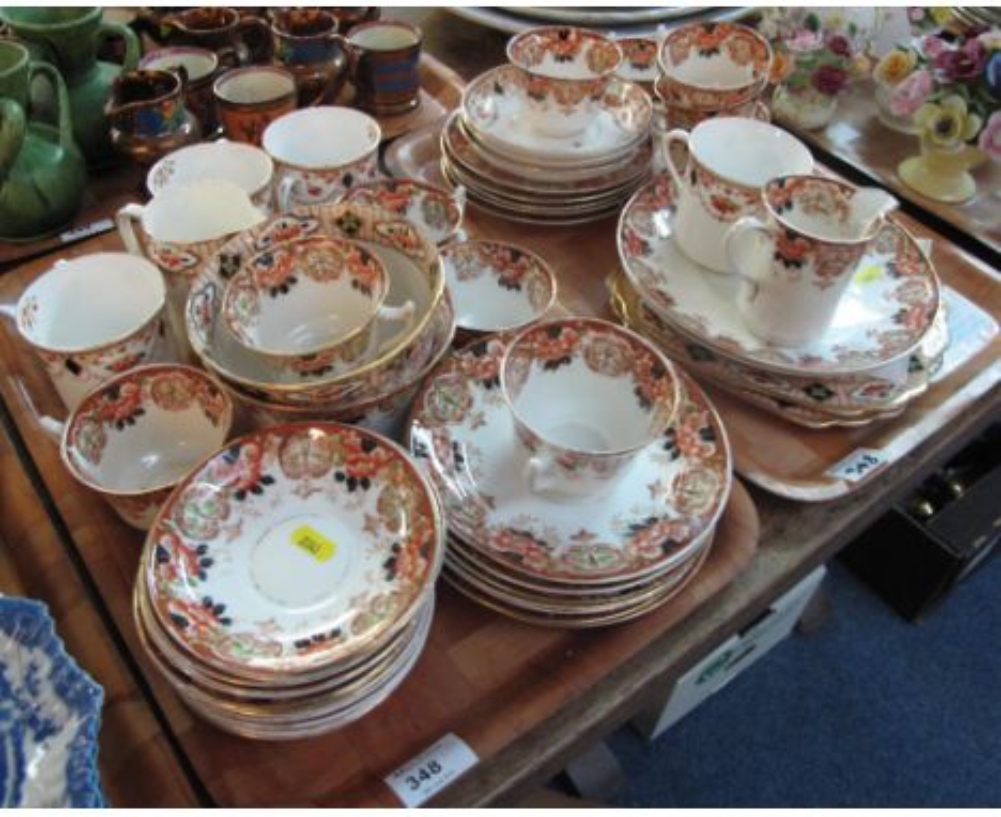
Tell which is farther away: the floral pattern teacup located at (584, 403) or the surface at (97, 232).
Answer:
The surface at (97, 232) is farther.
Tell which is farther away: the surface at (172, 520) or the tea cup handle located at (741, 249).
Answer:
The tea cup handle located at (741, 249) is farther.
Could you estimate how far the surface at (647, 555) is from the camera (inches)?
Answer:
25.8 inches from the camera.
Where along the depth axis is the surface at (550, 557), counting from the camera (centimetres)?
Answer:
Looks like 65.5 centimetres.
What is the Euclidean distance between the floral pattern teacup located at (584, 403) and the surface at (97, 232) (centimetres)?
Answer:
It's about 35.6 centimetres.
